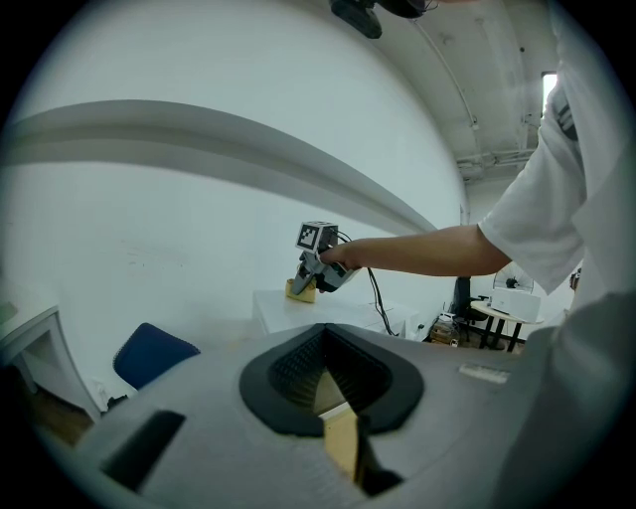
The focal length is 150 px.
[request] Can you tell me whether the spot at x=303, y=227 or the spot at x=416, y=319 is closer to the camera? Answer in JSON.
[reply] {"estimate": "spot at x=303, y=227"}
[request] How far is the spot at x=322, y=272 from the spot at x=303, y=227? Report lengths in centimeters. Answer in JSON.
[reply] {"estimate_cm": 11.5}
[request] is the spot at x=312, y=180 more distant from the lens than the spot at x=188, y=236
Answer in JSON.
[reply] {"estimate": true}
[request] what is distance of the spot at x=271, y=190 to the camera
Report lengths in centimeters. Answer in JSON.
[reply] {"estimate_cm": 55.1}
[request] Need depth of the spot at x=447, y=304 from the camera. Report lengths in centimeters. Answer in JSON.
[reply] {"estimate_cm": 240.6}
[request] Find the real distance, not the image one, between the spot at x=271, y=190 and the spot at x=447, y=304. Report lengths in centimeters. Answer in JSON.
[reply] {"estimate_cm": 355.6}
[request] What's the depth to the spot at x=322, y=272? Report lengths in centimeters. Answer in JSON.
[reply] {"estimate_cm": 34.0}
